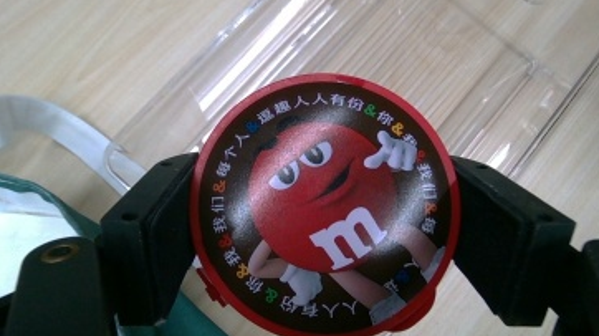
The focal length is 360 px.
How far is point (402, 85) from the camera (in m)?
0.266
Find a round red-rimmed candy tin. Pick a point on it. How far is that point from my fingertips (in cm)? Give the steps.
Where the fingertips would meet: at (328, 185), depth ~ 11.2 cm
Round red-rimmed candy tin: at (326, 194), depth ~ 8.7 cm
Forward = object depth - fingertip depth = 8.7 - 11.2 = -2.5 cm
Right of the fingertips ~ -0.3 cm
Down from the fingertips ~ 0.2 cm
Total distance = sqrt(forward**2 + right**2 + down**2) = sqrt((-2.5)**2 + (-0.3)**2 + 0.2**2) = 2.5 cm
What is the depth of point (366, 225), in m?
0.087
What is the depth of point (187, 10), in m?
0.269
